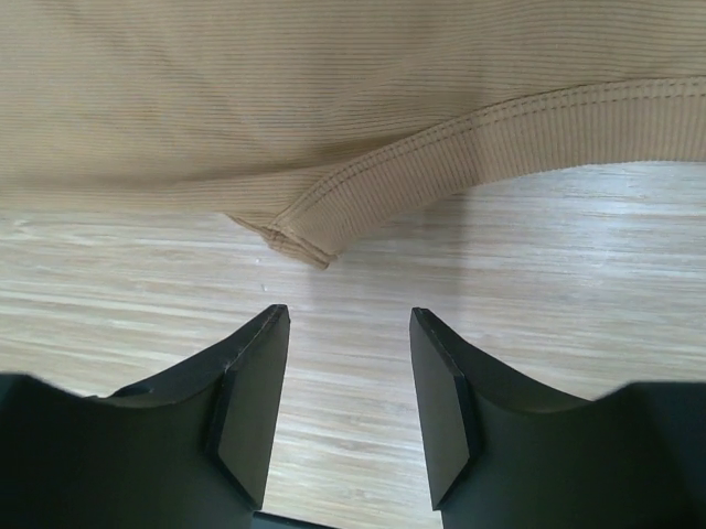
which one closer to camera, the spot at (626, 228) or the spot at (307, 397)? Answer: Depth-wise, of the spot at (626, 228) and the spot at (307, 397), the nearer is the spot at (626, 228).
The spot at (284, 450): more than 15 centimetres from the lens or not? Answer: yes
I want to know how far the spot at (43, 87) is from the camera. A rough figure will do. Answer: From where the picture was taken, the spot at (43, 87) is about 18 centimetres away.
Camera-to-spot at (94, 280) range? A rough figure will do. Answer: Seen from the camera, the spot at (94, 280) lies at a depth of 21 centimetres.
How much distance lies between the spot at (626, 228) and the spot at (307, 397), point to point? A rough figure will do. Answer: In the real scene, the spot at (626, 228) and the spot at (307, 397) are separated by 15 centimetres, point to point.
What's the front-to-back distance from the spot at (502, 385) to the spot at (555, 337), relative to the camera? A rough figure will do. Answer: From the camera, the spot at (555, 337) is more distant than the spot at (502, 385) by 8 centimetres.
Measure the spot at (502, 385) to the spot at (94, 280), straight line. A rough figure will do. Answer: Straight-line distance, the spot at (502, 385) to the spot at (94, 280): 20 centimetres.
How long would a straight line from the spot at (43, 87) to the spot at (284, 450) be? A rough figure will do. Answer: The 3D distance between the spot at (43, 87) and the spot at (284, 450) comes to 20 centimetres.
